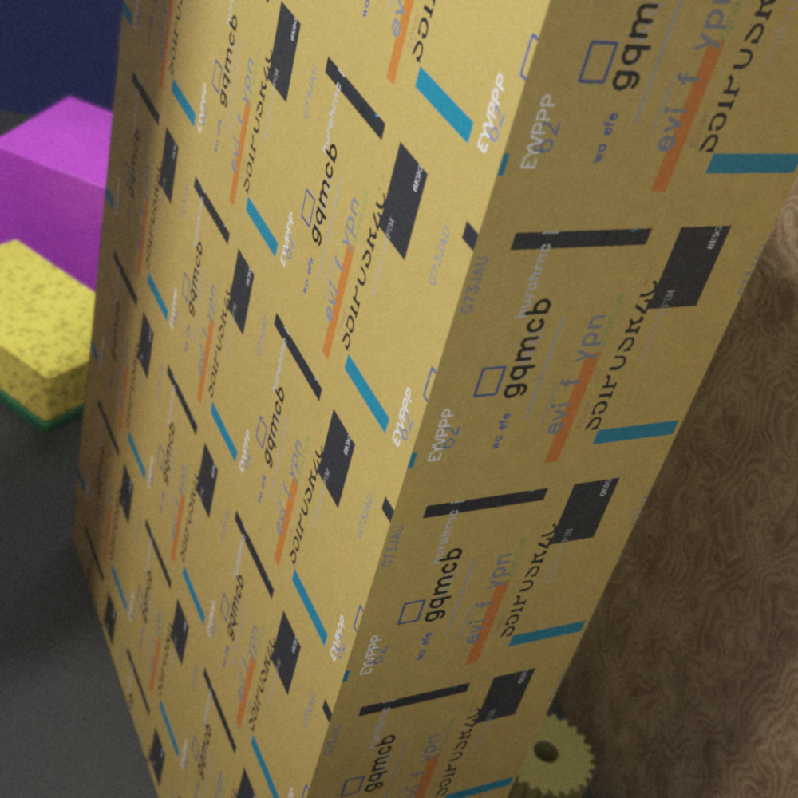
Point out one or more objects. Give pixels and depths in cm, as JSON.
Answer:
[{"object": "sponge", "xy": [42, 339], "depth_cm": 50.1}]

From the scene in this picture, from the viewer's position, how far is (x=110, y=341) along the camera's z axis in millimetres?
387

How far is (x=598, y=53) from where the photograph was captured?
175mm

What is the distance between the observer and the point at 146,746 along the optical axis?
15.45 inches

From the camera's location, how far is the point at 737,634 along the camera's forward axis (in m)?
0.34

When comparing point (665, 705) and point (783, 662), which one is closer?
point (783, 662)

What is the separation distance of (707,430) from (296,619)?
0.508 ft

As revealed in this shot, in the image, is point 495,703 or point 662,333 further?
point 495,703

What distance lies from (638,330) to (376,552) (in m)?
0.06

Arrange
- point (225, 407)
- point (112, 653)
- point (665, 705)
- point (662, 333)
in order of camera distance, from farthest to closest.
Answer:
point (112, 653), point (665, 705), point (225, 407), point (662, 333)

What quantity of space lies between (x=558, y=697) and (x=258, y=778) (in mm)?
181

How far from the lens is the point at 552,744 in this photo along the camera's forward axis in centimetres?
41.2

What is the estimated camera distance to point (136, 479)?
1.229 ft

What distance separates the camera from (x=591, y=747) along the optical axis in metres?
0.43

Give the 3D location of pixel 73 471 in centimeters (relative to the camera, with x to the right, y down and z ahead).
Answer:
(-12.9, 2.9, 49.1)

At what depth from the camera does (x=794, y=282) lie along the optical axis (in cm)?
32.8

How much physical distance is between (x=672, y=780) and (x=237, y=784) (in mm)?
139

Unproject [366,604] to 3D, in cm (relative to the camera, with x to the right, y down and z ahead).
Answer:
(-0.6, 3.9, 23.6)
